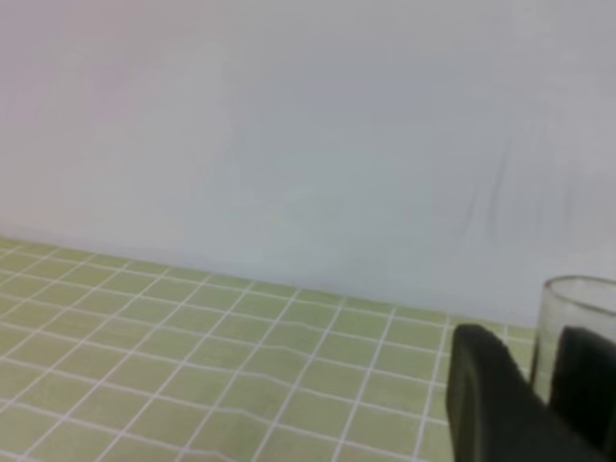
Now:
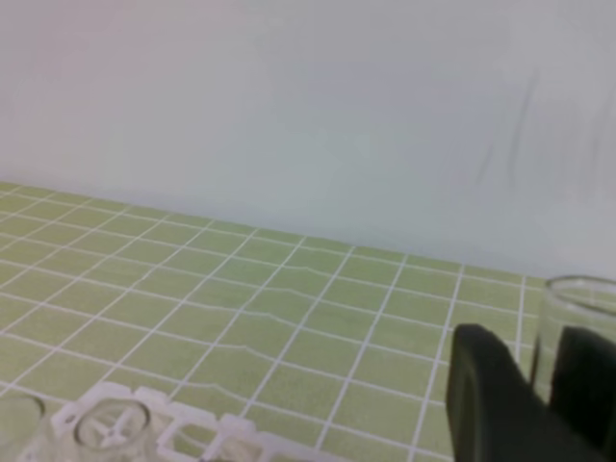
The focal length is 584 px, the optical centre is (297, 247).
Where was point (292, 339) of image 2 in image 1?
[287, 400]
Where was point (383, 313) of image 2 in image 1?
[374, 369]
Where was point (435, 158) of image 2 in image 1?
[419, 216]
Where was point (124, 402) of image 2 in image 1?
out of view
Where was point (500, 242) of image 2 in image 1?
[483, 293]
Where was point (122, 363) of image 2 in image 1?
[127, 431]
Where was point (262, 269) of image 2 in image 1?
[258, 325]
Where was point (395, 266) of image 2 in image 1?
[384, 318]
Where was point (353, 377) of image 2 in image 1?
[346, 439]
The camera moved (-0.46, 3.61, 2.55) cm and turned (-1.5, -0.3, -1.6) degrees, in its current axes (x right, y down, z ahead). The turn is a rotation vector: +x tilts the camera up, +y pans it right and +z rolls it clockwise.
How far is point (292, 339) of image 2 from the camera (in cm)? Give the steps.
In image 1: (287, 400)
Lens distortion: small
Corrected for the turn = (287, 400) rotated by (1.5, 0.3, 1.6) degrees = (286, 383)
Disparity in y = 383 - 339 = 44 px
Pixels from centre = 383 - 247 = 136 px
Depth = (focal length * move down - pixels from centre * move ahead) / disparity = (584 * 3.61 - 136 * 2.55) / 44 = (2108.24 - 346.8) / 44 = 1761.44 / 44 = 40.0 cm
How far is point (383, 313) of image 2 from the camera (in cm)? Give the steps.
In image 1: (374, 369)
Lens distortion: small
Corrected for the turn = (374, 369) rotated by (1.5, 0.3, 1.6) degrees = (373, 355)
Disparity in y = 355 - 313 = 42 px
Pixels from centre = 355 - 247 = 108 px
Depth = (focal length * move down - pixels from centre * move ahead) / disparity = (584 * 3.61 - 108 * 2.55) / 42 = (2108.24 - 275.4) / 42 = 1832.84 / 42 = 43.6 cm
